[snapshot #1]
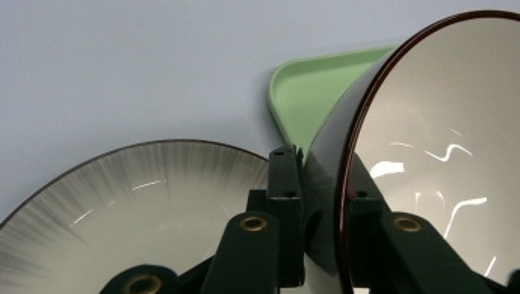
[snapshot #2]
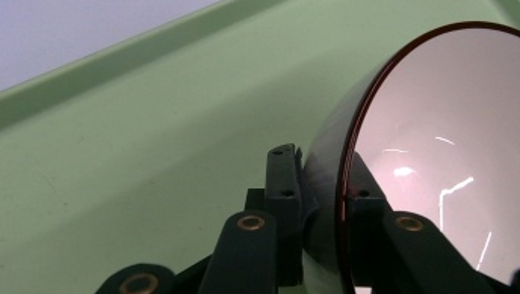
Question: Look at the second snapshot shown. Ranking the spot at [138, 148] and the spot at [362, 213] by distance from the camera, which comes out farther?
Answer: the spot at [138, 148]

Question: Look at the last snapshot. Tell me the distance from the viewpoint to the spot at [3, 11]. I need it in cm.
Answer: approx. 13.9cm

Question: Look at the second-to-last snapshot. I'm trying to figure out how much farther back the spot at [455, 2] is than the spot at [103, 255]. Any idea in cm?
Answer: approx. 24.4cm

